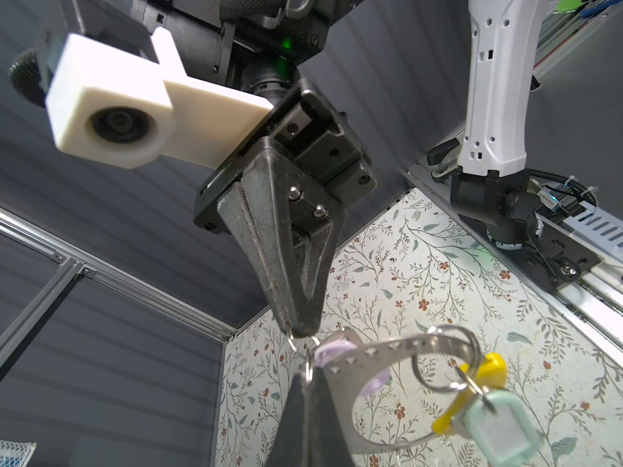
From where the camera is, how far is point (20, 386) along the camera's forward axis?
1.485ft

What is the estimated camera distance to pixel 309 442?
0.064m

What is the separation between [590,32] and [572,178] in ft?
1.252

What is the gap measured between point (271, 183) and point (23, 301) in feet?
2.338

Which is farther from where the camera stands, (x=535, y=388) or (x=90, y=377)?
(x=90, y=377)

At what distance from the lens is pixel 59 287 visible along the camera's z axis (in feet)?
1.879

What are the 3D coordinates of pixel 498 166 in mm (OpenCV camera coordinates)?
(225, -76, 321)

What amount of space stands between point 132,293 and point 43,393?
269 millimetres

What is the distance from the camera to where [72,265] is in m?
0.622

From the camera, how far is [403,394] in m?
0.411

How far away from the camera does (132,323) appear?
2.205ft

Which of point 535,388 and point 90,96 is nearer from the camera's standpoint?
point 90,96

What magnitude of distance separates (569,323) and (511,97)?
0.268 metres

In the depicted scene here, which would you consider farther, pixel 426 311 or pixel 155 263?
pixel 155 263

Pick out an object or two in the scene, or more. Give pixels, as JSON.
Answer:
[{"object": "keyring", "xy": [390, 347]}]

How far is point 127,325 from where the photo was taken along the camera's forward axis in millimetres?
660

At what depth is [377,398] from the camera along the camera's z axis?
432 millimetres

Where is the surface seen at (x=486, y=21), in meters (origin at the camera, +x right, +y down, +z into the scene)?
(0.191, -0.217, 0.290)
